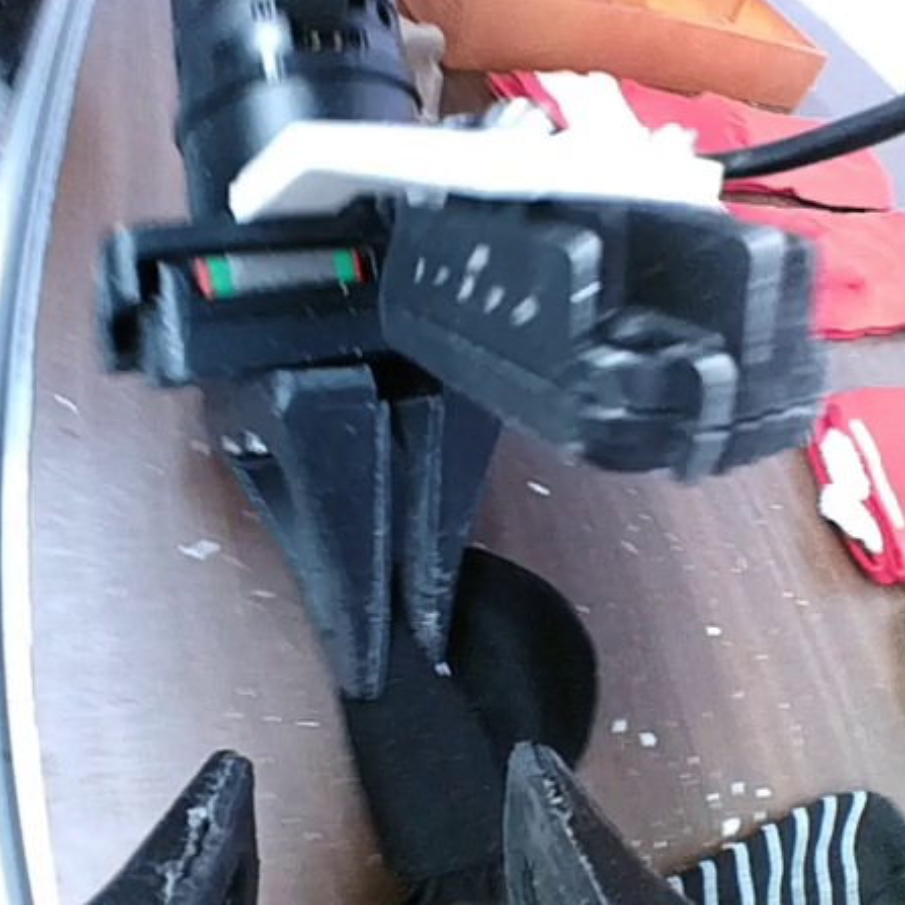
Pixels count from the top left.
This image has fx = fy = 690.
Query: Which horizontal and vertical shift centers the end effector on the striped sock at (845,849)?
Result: Needs 143 mm to the right and 94 mm down to point at the striped sock at (845,849).
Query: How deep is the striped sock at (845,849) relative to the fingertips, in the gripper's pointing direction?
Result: Approximately 19 mm.
